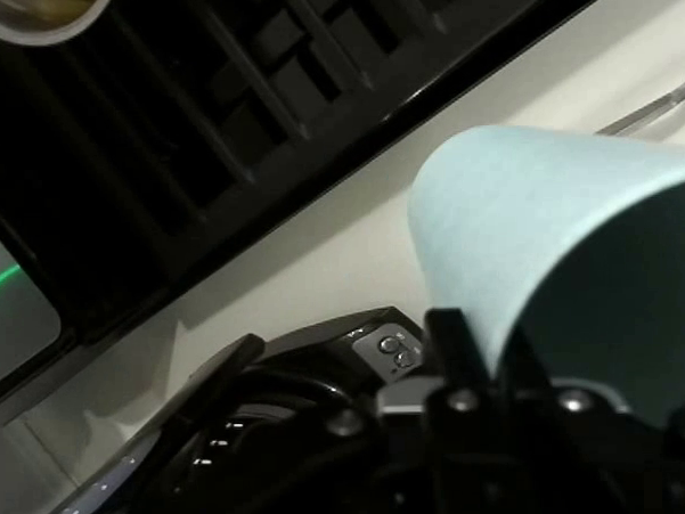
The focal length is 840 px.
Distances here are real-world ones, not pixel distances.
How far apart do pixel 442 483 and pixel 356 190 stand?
16.78 inches

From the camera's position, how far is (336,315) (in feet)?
1.858

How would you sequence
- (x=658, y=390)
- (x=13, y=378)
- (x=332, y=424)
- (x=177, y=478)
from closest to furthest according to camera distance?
(x=332, y=424) < (x=658, y=390) < (x=177, y=478) < (x=13, y=378)

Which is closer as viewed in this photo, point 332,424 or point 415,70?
point 332,424

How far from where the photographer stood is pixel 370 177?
513 millimetres

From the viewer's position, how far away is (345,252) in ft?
1.781

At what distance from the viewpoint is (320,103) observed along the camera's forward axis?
493mm

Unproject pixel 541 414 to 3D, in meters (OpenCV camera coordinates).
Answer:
(0.031, 0.025, 0.132)

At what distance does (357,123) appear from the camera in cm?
46.9

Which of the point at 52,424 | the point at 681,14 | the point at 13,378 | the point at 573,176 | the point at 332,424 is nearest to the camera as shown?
the point at 332,424

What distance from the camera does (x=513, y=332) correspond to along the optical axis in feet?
0.507

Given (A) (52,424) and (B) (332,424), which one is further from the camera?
(A) (52,424)

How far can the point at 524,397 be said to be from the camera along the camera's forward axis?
0.457 feet

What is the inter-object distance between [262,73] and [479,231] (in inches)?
14.05

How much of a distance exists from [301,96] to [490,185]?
1.050 feet

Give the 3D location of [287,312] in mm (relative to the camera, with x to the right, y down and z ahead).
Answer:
(-39, 39, 583)

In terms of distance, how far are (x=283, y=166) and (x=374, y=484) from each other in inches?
15.51

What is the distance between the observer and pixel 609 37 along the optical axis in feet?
1.378

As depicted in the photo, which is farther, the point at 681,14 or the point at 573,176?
the point at 681,14

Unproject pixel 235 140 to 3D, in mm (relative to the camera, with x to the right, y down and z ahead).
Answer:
(-68, -74, 529)

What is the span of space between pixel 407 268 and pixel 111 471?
217 millimetres

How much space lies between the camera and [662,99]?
419 millimetres
